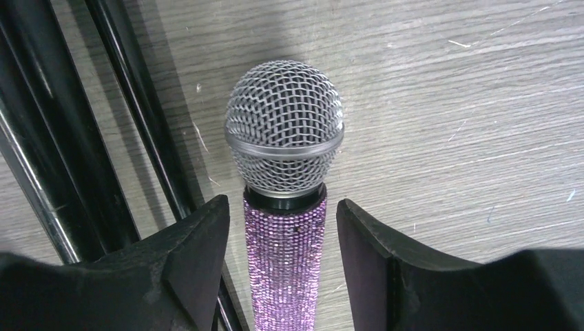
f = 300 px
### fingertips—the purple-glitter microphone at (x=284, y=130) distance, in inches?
Looks like 2.2 inches.

